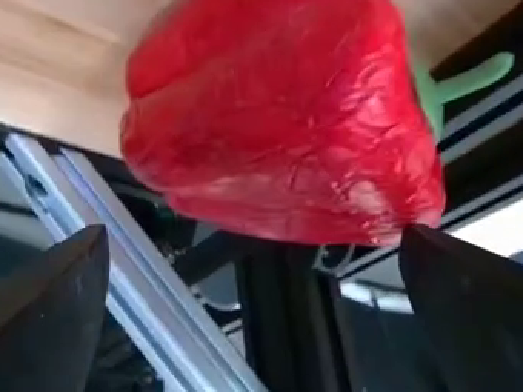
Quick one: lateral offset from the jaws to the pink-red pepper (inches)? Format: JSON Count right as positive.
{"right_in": 0.1}
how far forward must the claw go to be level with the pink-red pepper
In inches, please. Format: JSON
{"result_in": 0.3}
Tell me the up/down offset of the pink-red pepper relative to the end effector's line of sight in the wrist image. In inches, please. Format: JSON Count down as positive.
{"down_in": -1.3}
